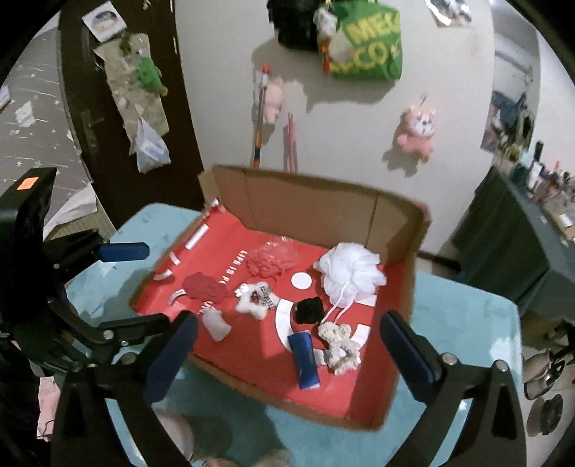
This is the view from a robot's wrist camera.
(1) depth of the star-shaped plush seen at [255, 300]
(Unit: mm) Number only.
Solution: 309
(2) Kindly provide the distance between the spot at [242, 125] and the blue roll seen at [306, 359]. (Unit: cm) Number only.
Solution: 130
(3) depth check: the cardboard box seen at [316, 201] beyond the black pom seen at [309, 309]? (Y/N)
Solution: Y
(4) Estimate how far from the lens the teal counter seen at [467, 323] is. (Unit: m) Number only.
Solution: 0.26
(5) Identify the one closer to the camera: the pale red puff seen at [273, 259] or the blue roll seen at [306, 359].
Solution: blue roll
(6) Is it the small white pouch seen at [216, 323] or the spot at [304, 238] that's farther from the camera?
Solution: spot at [304, 238]
